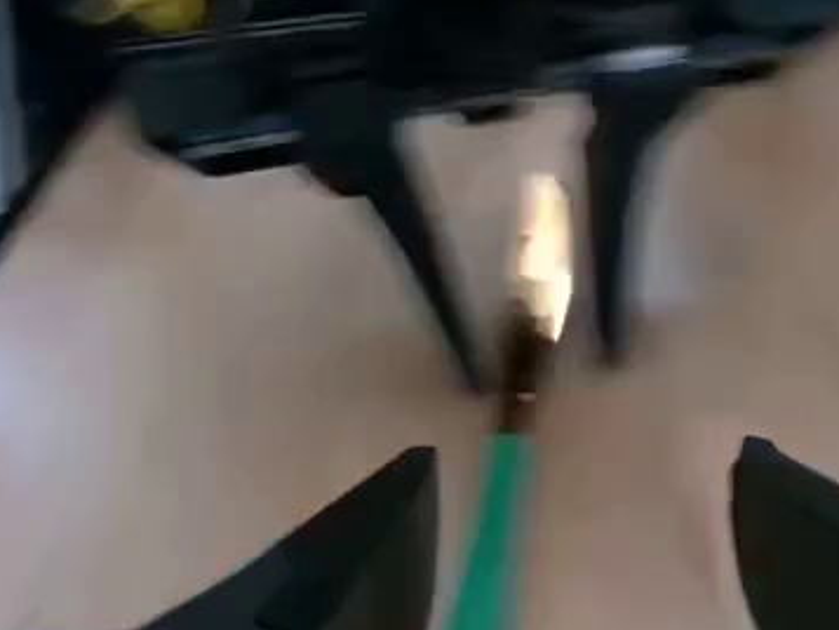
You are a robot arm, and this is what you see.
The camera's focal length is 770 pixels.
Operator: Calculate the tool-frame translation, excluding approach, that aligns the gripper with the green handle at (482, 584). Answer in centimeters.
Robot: left: 1.8 centimeters / down: 4.9 centimeters
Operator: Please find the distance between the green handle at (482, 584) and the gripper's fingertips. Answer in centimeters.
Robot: 6.9 centimeters
